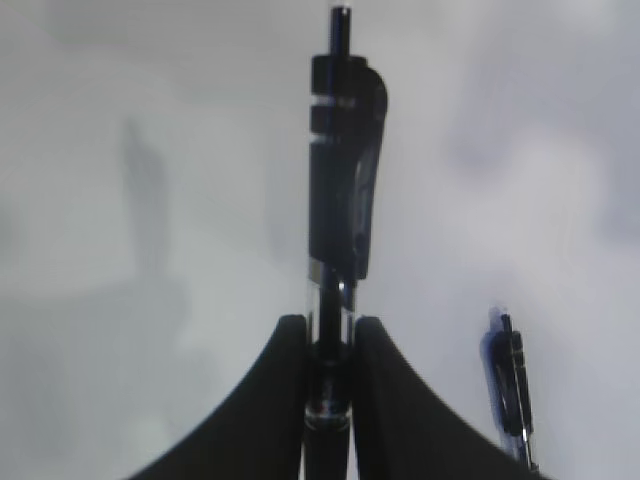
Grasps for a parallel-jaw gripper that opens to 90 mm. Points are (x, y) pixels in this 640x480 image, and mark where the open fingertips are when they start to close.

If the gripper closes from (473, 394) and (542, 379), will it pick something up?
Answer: Yes

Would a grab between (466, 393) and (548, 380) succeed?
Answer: Yes

